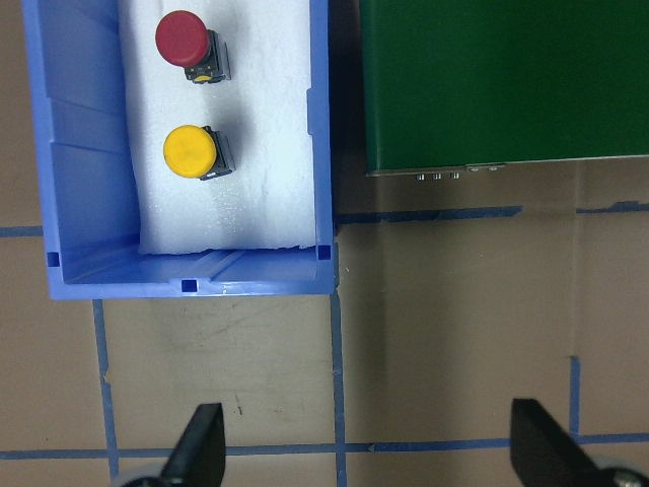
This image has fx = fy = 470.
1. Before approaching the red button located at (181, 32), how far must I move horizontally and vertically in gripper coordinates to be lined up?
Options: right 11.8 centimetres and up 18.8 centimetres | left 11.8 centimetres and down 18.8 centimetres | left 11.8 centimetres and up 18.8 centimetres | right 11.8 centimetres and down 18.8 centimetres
left 11.8 centimetres and up 18.8 centimetres
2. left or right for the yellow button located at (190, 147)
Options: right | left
left
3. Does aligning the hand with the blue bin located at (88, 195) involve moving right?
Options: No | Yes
No
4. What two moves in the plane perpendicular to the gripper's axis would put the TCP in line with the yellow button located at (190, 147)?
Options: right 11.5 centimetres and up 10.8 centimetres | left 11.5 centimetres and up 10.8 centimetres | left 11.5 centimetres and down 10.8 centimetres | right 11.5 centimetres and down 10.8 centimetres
left 11.5 centimetres and up 10.8 centimetres
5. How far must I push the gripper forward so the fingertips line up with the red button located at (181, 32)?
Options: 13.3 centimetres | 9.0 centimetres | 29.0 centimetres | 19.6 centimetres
19.6 centimetres
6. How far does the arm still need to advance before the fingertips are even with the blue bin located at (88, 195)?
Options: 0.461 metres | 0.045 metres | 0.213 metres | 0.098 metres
0.213 metres
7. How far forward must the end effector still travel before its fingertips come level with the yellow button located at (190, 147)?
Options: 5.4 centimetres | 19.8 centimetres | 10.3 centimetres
19.8 centimetres
